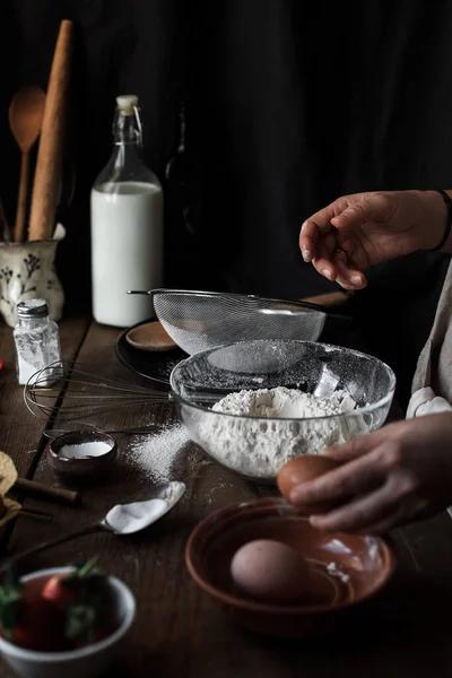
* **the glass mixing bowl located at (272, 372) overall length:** 0.22 m
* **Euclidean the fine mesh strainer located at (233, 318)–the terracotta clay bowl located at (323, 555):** 0.45 m
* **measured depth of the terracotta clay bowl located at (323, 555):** 1.19 m
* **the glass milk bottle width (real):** 0.09 m
